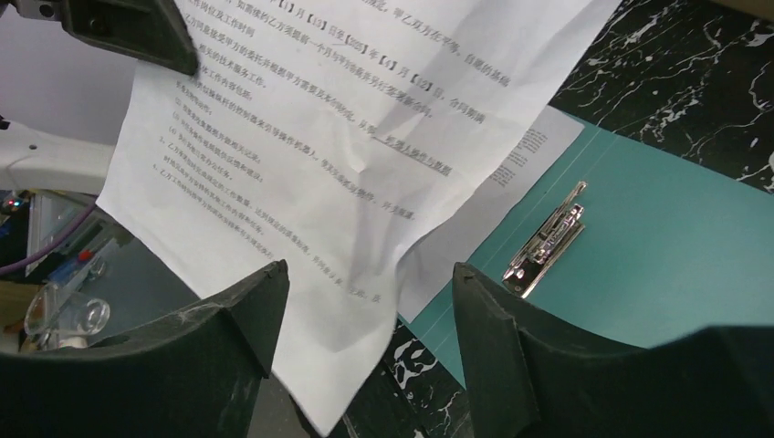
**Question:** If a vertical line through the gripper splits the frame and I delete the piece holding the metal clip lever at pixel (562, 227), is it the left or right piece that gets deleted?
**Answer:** right

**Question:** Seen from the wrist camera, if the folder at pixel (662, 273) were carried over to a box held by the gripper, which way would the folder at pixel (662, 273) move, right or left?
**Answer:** left

